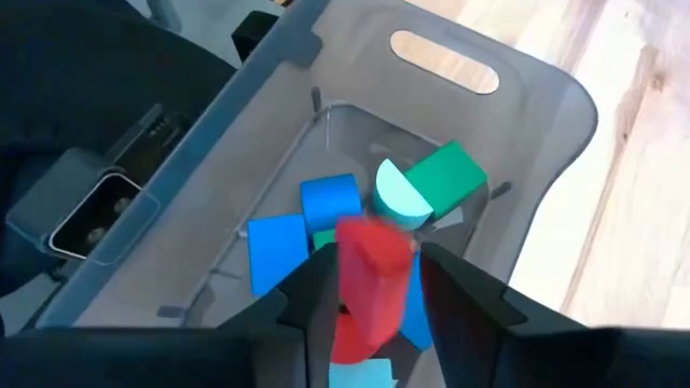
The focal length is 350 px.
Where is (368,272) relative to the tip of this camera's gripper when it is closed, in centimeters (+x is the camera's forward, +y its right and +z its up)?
(1.1, -0.4, -0.8)

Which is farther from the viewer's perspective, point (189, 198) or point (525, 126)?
point (525, 126)

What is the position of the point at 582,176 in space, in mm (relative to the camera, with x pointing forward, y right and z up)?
(218, 148, 12)

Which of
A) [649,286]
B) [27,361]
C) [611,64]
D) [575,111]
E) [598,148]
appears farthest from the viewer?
[611,64]

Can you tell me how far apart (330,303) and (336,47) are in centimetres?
20.8

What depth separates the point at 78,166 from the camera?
15.6cm

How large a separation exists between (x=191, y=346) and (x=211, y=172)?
0.187m

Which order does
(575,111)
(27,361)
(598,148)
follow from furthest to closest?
(598,148)
(575,111)
(27,361)

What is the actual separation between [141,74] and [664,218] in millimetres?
559

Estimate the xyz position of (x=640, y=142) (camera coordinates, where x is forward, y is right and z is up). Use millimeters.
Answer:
(228, 193, 35)

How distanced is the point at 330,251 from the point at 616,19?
305 mm

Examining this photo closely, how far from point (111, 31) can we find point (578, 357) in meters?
0.617

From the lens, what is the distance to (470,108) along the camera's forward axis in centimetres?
23.2

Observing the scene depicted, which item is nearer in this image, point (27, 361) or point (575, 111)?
point (27, 361)

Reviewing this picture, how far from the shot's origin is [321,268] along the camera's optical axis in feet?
0.275

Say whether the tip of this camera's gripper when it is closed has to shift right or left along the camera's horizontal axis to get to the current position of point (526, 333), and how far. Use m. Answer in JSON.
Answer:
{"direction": "right", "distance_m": 0.018}

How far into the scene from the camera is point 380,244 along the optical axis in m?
0.123

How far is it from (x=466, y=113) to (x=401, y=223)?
0.326 ft

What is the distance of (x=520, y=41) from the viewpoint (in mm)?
253

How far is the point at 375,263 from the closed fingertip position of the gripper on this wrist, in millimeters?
9

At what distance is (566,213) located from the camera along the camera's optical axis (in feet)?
0.689

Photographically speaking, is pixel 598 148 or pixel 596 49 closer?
pixel 598 148

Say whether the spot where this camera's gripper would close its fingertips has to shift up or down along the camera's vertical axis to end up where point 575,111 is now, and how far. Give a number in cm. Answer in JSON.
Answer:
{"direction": "up", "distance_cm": 5.3}

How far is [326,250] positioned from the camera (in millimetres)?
96

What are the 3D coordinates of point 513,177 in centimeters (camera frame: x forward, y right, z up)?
(21.7, 10.3, 1.1)

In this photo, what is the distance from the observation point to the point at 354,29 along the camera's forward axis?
251mm

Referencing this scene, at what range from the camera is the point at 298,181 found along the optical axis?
20.9cm
